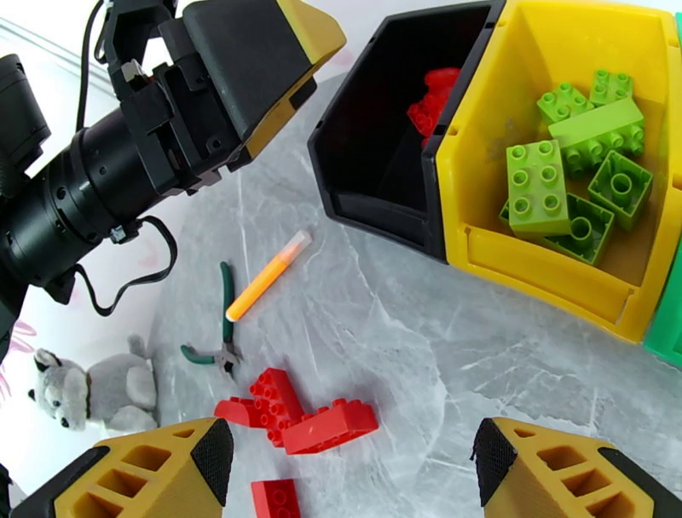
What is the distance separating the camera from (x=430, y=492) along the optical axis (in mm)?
185

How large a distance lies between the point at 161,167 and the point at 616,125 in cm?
22.5

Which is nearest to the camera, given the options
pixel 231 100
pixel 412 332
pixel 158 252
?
pixel 231 100

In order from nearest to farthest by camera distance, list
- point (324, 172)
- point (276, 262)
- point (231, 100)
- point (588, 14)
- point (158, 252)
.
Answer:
1. point (231, 100)
2. point (588, 14)
3. point (324, 172)
4. point (276, 262)
5. point (158, 252)

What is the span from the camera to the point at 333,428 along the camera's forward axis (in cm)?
21.3

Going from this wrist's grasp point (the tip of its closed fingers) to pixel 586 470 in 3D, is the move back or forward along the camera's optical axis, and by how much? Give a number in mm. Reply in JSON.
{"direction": "back", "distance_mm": 34}

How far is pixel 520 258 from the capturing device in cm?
16.1

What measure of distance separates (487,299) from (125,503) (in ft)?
0.688

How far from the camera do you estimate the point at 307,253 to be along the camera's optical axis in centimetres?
33.8

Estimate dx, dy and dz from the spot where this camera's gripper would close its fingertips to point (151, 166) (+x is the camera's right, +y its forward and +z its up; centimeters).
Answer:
(-7.5, 2.3, 8.3)

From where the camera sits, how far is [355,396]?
0.249 metres

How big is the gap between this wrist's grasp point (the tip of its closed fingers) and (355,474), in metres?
0.168

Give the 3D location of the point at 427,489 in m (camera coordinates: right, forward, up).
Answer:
(0.048, 0.186, -0.142)

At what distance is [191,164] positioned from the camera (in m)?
0.112

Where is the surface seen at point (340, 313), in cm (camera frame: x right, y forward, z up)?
(-0.8, 28.5, -4.2)

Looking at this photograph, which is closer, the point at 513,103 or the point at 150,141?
the point at 150,141

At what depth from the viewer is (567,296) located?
14.5 cm

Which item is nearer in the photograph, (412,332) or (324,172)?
(412,332)

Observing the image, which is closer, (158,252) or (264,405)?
(264,405)

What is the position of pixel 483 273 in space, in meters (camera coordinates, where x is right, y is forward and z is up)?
(0.070, 0.181, -0.007)

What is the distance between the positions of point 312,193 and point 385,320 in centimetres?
17.1

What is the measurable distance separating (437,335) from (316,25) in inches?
7.44

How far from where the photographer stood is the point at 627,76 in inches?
5.91

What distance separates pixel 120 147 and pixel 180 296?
44.0 centimetres

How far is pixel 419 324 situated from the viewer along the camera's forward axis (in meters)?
0.236

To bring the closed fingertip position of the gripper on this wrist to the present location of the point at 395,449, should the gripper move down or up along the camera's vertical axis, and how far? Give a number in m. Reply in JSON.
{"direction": "down", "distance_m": 0.075}

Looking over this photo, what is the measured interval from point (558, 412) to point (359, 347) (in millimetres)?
151
